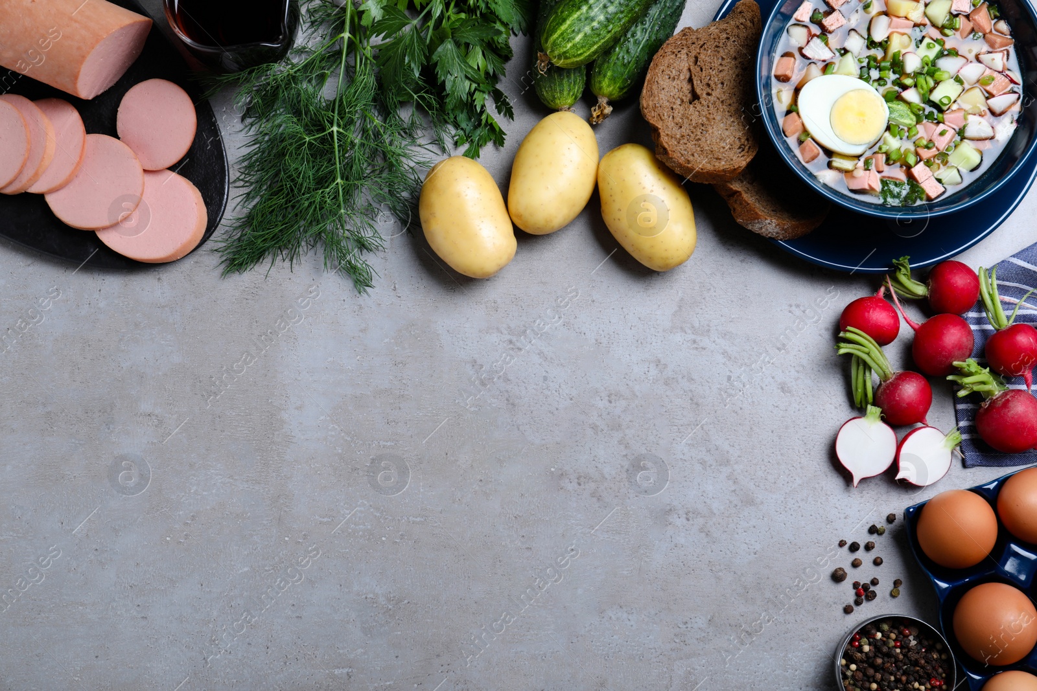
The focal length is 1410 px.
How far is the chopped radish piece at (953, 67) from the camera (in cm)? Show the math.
Endpoints: (965, 57), (948, 77)
Physical size ≈ 1.6 cm
Apparent size = √((965 − 948)² + (77 − 57)²) = 26 px
Depth = focal length × physical size / apparent size = 1410 × 1.6 / 26 = 86.8 cm
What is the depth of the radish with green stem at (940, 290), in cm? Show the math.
Endpoints: (889, 279), (979, 287)
Physical size ≈ 5.8 cm
Apparent size = √((979 − 889)² + (287 − 279)²) = 90 px
Depth = focal length × physical size / apparent size = 1410 × 5.8 / 90 = 90.9 cm
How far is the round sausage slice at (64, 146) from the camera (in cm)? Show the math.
Endpoints: (55, 98), (47, 193)
Physical size ≈ 6.1 cm
Apparent size = √((55 − 47)² + (193 − 98)²) = 95 px
Depth = focal length × physical size / apparent size = 1410 × 6.1 / 95 = 90.5 cm
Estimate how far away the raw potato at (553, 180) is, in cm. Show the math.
Endpoints: (552, 113), (552, 232)
Physical size ≈ 7.5 cm
Apparent size = 232 − 113 = 119 px
Depth = focal length × physical size / apparent size = 1410 × 7.5 / 119 = 88.9 cm
